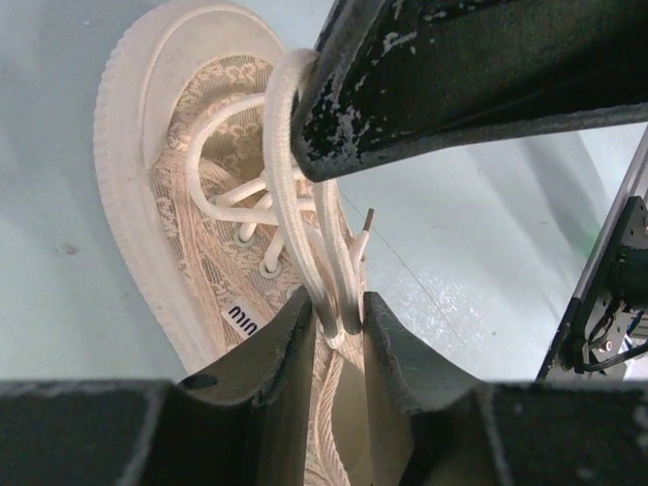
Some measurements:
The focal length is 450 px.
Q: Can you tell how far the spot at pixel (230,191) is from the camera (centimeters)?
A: It's 17.4 centimeters away.
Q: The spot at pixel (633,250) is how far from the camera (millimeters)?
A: About 436 millimeters from the camera.
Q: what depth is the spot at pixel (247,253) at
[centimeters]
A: That's 17.8 centimeters.
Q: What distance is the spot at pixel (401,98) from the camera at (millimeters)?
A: Depth: 76 millimeters.
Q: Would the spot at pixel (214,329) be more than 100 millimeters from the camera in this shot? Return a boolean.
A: true
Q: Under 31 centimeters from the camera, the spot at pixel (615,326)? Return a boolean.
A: false
